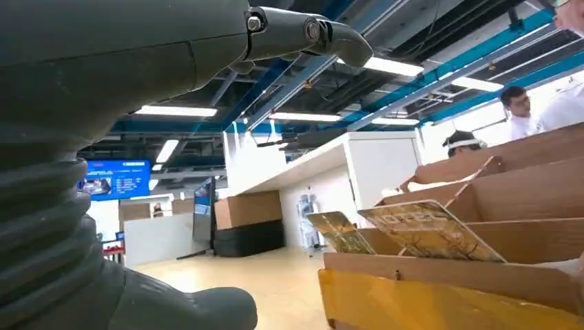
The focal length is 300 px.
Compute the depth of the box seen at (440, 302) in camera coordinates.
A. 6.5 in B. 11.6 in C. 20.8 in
A.
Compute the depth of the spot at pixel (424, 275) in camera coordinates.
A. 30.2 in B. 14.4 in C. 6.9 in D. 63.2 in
C.
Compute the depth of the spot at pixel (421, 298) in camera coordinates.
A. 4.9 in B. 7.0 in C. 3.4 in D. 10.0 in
B.
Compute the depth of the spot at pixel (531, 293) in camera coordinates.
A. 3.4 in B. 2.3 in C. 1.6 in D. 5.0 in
D.
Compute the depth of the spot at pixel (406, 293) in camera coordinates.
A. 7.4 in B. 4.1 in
A.
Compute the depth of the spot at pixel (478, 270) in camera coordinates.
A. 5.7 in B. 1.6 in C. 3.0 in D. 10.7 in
A.
